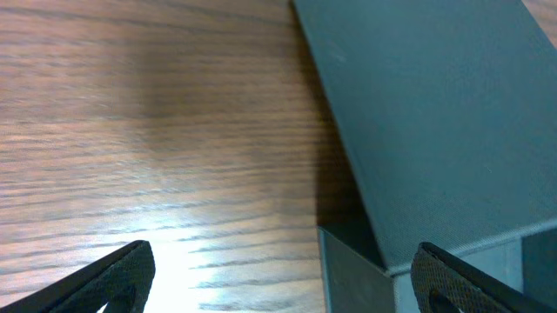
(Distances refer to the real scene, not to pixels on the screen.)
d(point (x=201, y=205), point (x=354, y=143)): 104 millimeters.
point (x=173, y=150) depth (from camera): 176 millimeters.
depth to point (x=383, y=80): 167 millimeters.
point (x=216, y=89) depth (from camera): 181 millimeters.
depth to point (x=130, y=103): 168 millimeters.
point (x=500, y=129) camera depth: 166 millimeters.
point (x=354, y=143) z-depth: 145 millimeters.
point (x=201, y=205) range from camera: 182 millimeters.
